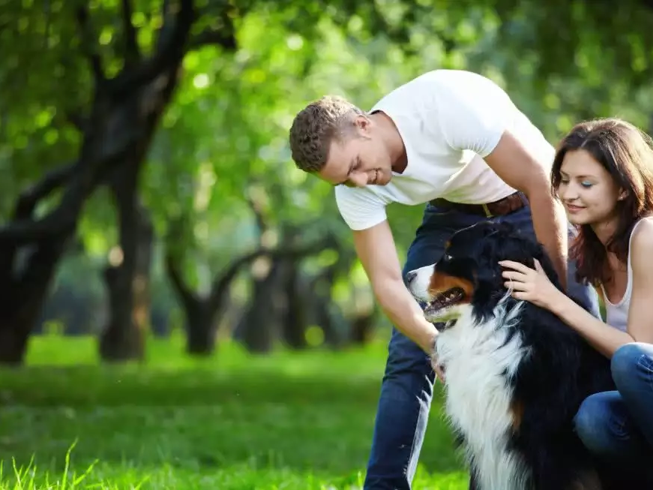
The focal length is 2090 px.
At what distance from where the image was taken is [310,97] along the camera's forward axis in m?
35.6

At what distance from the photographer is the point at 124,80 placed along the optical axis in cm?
2179

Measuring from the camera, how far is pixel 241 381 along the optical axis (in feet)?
89.3

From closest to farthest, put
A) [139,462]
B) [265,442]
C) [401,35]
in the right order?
1. [139,462]
2. [265,442]
3. [401,35]

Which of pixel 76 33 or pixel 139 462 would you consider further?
pixel 76 33

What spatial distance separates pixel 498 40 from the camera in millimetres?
21777

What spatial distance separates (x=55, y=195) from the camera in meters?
41.7

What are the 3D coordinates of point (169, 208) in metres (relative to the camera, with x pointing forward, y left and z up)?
(37.38, 2.81, 0.66)

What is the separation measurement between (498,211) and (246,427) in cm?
860

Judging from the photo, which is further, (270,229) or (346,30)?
(270,229)

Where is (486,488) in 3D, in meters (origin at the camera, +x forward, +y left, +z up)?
(8.19, -0.63, -0.95)

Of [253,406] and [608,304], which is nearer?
[608,304]

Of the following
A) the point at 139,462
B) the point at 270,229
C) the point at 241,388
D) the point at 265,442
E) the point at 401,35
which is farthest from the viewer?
the point at 270,229

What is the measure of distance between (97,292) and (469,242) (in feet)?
226

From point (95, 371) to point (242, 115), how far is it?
28.6 ft

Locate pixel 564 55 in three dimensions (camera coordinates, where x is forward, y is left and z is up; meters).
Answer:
(19.79, -2.26, 1.79)

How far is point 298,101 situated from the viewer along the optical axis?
1419 inches

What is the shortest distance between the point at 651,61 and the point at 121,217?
1308cm

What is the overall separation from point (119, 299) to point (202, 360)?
10.0m

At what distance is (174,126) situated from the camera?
114 feet

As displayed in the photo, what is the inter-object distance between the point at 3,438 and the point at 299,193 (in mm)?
27508

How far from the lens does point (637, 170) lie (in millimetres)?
7829

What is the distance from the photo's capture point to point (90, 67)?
926 inches
